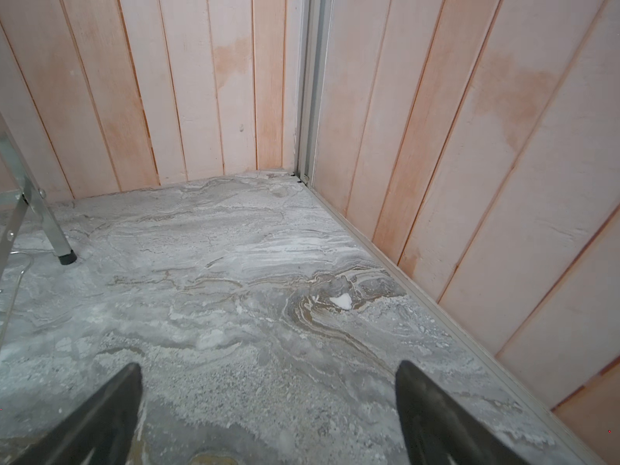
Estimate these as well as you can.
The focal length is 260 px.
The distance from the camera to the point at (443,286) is 0.342 meters.
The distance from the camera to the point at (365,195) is 0.431 meters.
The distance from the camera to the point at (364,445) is 0.179 meters.
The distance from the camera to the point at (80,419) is 0.059 meters.
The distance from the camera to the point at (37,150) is 0.324 meters.
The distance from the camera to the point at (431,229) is 0.343 meters.
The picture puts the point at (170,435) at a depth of 0.160 meters.
